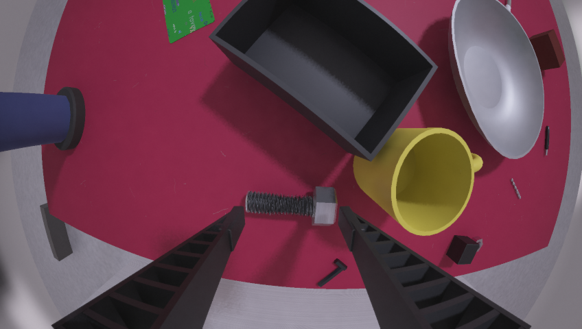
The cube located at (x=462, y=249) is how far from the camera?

179 millimeters from the camera.

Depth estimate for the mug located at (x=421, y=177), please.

It's roughly 175 millimeters from the lens.

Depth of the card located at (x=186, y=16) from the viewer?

About 171 millimeters from the camera.

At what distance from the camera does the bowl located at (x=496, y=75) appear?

168 millimeters, roughly.

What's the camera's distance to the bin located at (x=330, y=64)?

176 millimeters from the camera.

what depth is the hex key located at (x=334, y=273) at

It's 204 millimeters away.

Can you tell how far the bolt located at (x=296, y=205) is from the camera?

Approximately 176 millimeters.

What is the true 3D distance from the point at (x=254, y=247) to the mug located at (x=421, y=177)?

~177 millimeters

